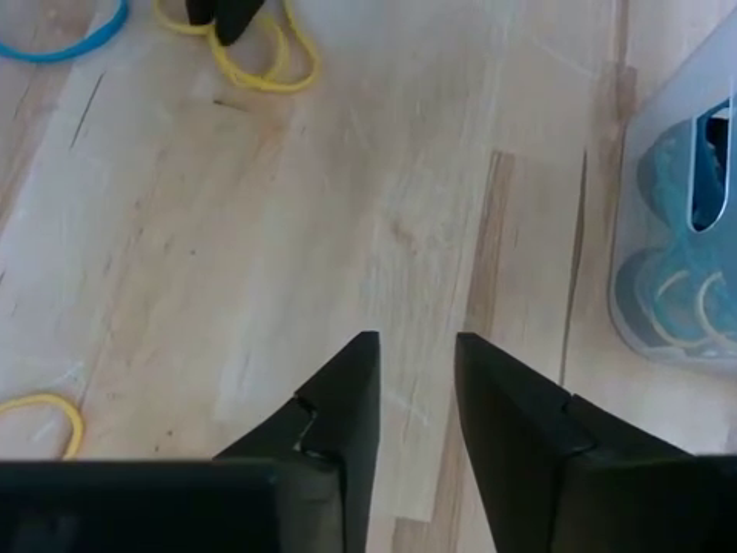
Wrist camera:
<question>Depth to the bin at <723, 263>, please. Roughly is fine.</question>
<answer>approx. 6 inches</answer>
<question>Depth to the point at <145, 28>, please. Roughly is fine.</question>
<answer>approx. 8 inches</answer>
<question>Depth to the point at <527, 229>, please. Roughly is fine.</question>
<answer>approx. 8 inches</answer>
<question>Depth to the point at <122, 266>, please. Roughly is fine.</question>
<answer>approx. 7 inches</answer>
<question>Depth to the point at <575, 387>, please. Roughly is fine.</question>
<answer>approx. 8 inches</answer>
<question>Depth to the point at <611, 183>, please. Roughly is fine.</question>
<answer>approx. 9 inches</answer>
